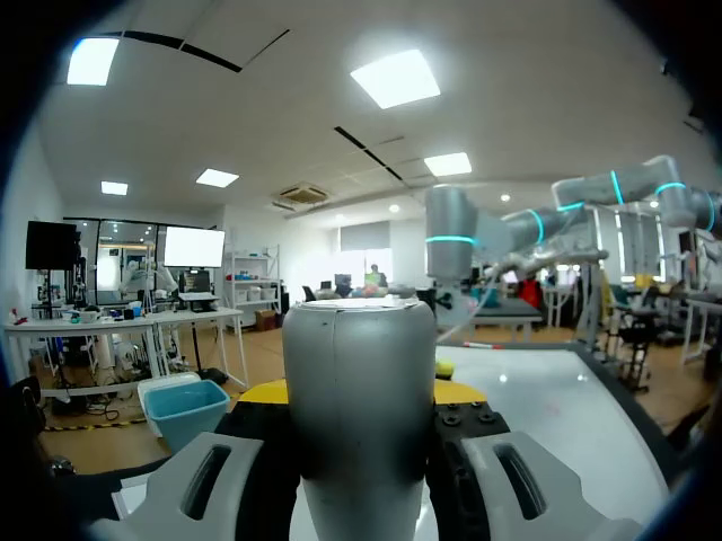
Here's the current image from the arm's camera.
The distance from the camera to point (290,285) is 5290 millimetres.
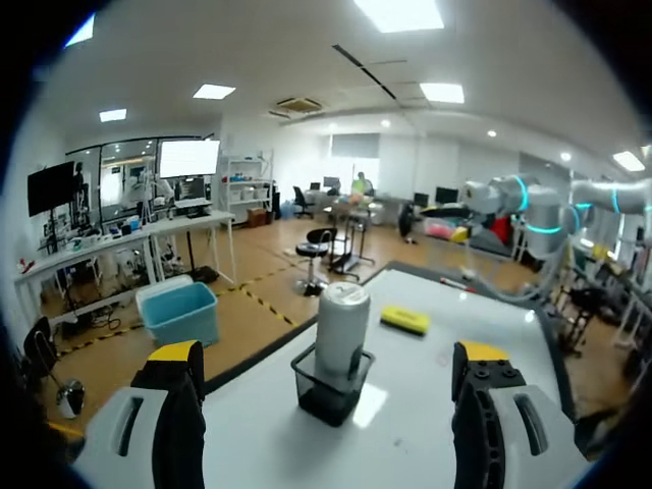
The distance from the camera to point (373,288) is 623 millimetres.
